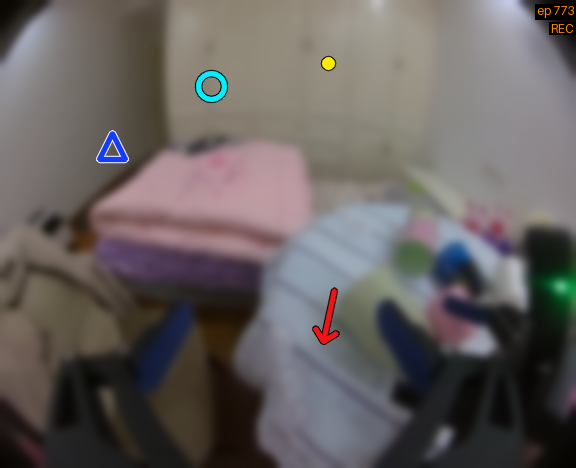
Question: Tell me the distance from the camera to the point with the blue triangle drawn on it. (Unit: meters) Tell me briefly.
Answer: Maybe 2.0 m.

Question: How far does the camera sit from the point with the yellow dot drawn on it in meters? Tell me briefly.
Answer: Looks like 1.3 m.

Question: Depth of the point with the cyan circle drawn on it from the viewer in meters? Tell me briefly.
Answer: Somewhere near 1.5 m.

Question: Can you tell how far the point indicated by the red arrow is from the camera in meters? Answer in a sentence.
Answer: The depth is 0.2 m.

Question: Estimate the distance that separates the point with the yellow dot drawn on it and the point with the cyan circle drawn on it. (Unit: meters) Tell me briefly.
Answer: 1.0 m

